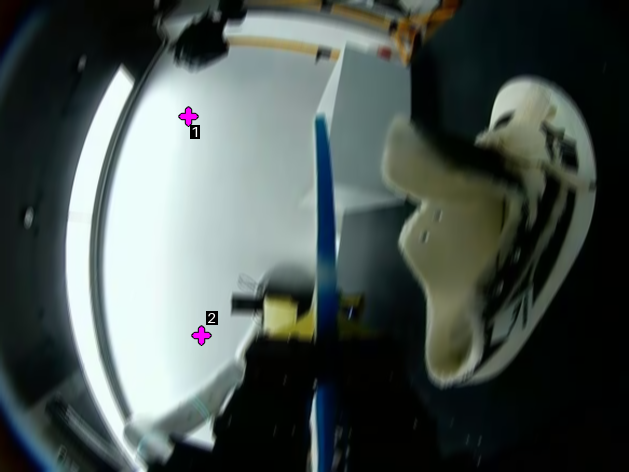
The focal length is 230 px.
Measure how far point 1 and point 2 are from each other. I get 165 centimetres.
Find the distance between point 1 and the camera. Point 1 sits about 139 centimetres away.
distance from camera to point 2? Roughly 142 centimetres from the viewpoint.
